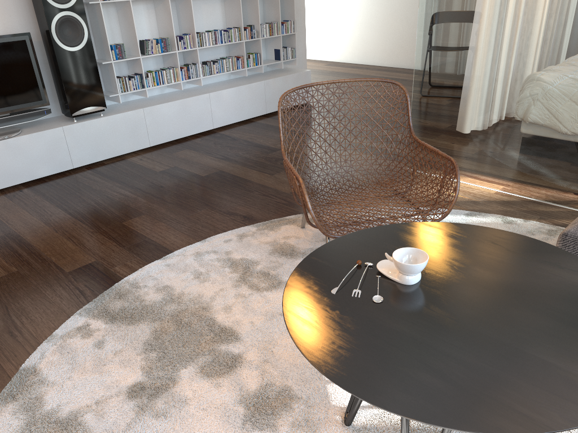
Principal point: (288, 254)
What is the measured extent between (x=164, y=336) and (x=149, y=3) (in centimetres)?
321

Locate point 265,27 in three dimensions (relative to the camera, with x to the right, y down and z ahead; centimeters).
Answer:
(-22, -210, 463)

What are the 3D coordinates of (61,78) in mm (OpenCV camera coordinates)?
(-1552, -1203, 3411)

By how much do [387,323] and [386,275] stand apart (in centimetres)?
20

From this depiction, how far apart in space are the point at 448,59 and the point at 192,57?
2310 mm

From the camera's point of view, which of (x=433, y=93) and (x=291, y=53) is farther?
(x=291, y=53)

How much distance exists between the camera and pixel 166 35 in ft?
13.4

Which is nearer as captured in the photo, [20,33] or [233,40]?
[20,33]

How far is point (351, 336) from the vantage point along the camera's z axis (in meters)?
1.12

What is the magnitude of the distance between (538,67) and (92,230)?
8.25ft

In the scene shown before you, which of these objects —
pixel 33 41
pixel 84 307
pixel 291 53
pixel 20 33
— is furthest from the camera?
pixel 291 53

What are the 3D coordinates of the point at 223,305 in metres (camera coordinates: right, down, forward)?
(-0.27, 0.21, 2.05)

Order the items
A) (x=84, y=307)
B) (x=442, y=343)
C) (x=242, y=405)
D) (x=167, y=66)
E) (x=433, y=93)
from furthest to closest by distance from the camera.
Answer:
(x=167, y=66) → (x=433, y=93) → (x=84, y=307) → (x=242, y=405) → (x=442, y=343)

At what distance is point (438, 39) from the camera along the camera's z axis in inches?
113

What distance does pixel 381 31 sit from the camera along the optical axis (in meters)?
6.77

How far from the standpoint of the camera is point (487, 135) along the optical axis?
2882 mm

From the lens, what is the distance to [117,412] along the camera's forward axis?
61.6 inches

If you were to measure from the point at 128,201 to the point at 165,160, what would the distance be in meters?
0.78

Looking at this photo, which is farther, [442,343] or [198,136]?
[198,136]

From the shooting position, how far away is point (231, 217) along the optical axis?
282cm

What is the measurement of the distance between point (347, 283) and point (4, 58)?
3.10 metres

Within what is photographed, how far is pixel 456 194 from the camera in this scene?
7.03 ft

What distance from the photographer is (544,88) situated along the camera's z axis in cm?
258
